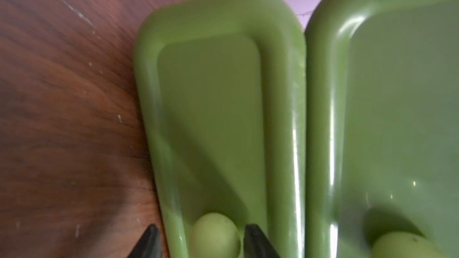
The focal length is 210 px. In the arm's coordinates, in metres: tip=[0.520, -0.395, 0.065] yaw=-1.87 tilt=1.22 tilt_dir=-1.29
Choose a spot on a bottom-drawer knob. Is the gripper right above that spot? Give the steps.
Bottom-drawer knob: pixel (214, 244)
Where the gripper would land: (200, 227)
Offset right in the image ≈ -0.001 m
Offset up in the image ≈ -0.006 m
Image right, in the arm's axes = (cos(yaw), sin(yaw)) = (cos(-1.87), sin(-1.87)) = (-0.295, -0.956)
Image up, in the arm's axes = (-sin(yaw), cos(yaw)) = (0.956, -0.295)
Move = offset right × image right + offset up × image up = -0.001 × (-0.295, -0.956) + (-0.006) × (0.956, -0.295) = (-0.005, 0.003) m
Goal = tip + move = (0.520, -0.395) + (-0.005, 0.003) = (0.515, -0.392) m
Length of the move = √((-0.005)² + 0.003²) = 0.006 m
Lined up (within 0.02 m)? 0.006 < 0.02, so yes
